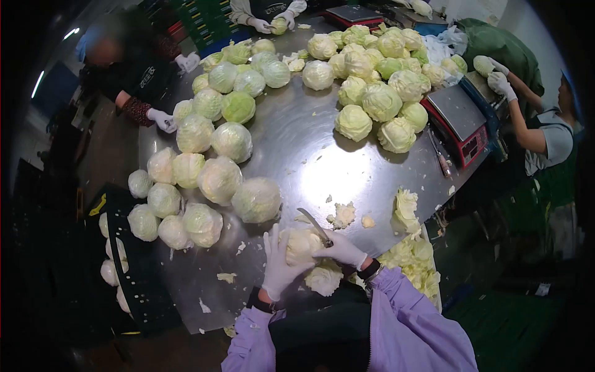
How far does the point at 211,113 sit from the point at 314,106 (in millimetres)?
393

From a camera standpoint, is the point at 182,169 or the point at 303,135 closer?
the point at 182,169

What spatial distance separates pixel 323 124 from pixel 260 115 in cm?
25.2

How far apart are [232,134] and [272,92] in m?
0.307

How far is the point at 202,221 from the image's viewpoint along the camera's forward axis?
48.4 cm

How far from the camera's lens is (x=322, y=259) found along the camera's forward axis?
51.7 centimetres

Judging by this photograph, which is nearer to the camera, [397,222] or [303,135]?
[397,222]

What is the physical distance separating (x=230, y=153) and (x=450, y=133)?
2.610 ft

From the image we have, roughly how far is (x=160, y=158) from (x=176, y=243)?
0.995 ft

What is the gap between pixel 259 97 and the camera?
72.7cm

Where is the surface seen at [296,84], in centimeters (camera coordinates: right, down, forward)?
(-1.5, -41.6, 72.7)

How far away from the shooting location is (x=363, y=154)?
2.004ft

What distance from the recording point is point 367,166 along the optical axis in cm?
59.8

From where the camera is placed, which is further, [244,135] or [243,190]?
[244,135]

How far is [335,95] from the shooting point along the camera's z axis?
2.266 feet

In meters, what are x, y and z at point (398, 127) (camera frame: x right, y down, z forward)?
(0.298, -0.169, 0.503)

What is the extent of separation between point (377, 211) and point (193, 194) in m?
0.683

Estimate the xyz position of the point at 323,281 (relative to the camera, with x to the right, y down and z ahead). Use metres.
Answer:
(0.068, 0.280, 0.490)

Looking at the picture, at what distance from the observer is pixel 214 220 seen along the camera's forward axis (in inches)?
20.41

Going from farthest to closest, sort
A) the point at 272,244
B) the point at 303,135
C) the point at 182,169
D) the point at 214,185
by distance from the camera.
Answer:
the point at 303,135, the point at 182,169, the point at 214,185, the point at 272,244

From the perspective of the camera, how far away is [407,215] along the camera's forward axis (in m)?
0.523

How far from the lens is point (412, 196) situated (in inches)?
21.15

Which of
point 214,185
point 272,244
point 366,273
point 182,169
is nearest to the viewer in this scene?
point 366,273
